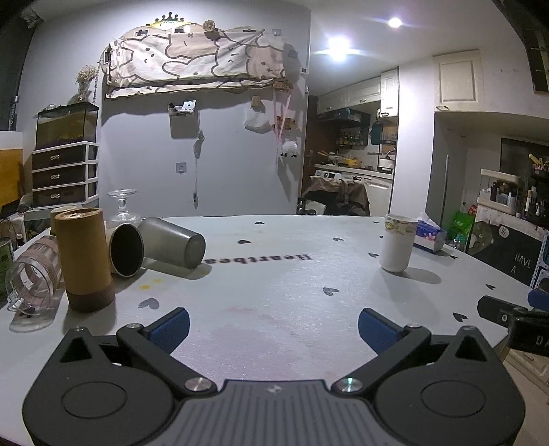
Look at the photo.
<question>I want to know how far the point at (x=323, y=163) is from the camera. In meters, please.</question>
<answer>3.461</answer>
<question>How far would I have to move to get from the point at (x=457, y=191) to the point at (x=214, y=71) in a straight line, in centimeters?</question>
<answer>207.1</answer>
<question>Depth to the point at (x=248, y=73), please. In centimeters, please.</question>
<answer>111.6</answer>
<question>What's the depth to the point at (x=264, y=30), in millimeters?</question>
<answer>1051</answer>
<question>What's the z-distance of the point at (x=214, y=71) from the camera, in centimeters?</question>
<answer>106.2</answer>
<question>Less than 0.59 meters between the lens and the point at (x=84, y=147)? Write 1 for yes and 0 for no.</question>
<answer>0</answer>
